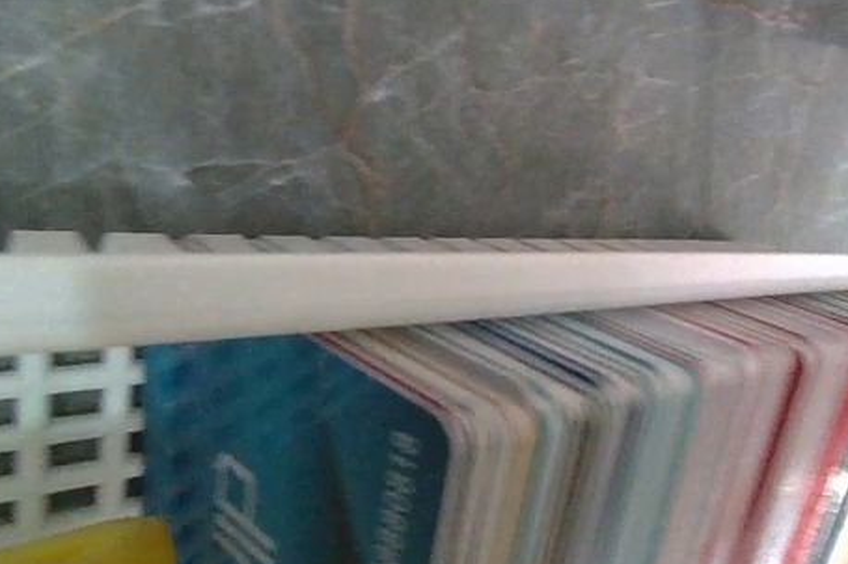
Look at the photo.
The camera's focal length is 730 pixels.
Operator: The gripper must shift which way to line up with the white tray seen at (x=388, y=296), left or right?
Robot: Left
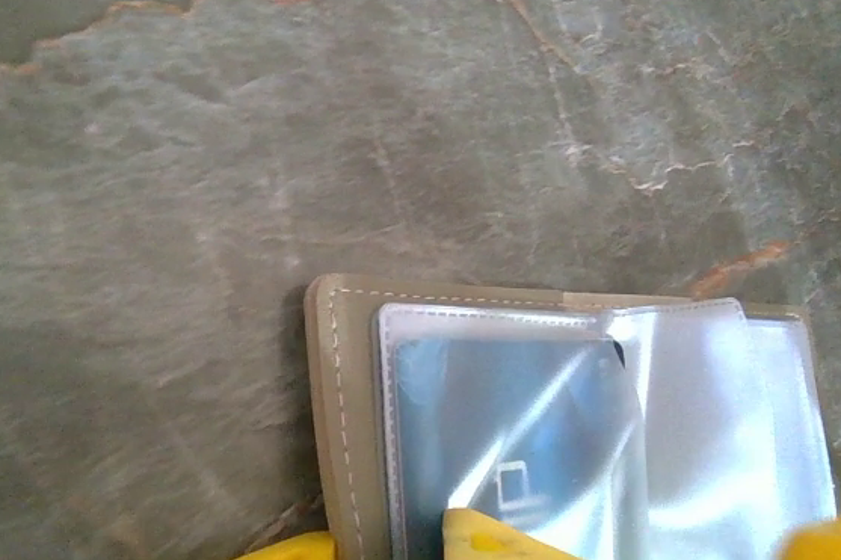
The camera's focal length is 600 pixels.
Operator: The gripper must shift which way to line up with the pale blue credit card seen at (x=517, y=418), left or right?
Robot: Right
